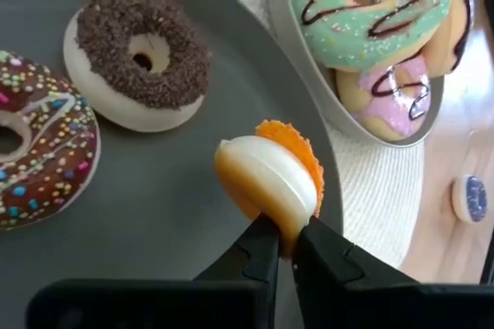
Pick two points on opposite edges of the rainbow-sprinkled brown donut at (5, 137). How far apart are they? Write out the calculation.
True size ≈ 4.6 cm
Opposite edges: (25, 58), (25, 224)
Size in the image = 224 - 58 = 166 px
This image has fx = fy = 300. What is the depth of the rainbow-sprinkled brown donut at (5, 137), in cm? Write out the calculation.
Depth = focal length * true size / size in the image = 300 * 4.6 / 166 = 8.3 cm
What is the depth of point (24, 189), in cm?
7.8
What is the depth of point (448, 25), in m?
0.195
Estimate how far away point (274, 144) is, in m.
0.101
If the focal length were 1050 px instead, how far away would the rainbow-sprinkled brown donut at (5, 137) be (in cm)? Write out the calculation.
Depth = focal length * true size / size in the image = 1050 * 4.6 / 166 = 29.1 cm
